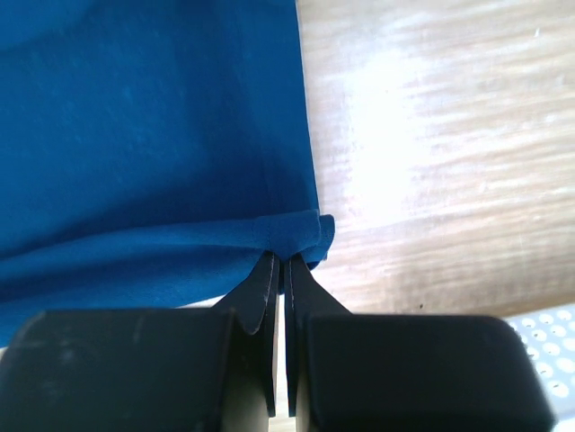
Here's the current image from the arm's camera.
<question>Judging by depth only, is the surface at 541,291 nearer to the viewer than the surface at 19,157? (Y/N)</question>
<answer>N</answer>
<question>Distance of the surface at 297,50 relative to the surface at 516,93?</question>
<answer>About 11.0 cm apart.</answer>
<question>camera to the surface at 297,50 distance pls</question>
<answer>It's 15.2 cm away.</answer>
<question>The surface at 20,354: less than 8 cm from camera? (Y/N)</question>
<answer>Y</answer>
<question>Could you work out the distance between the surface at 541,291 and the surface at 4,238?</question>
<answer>It's about 33.1 cm.</answer>
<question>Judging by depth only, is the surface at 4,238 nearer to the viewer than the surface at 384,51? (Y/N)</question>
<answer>N</answer>
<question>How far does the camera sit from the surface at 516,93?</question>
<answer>The surface at 516,93 sits about 17.1 cm away.</answer>
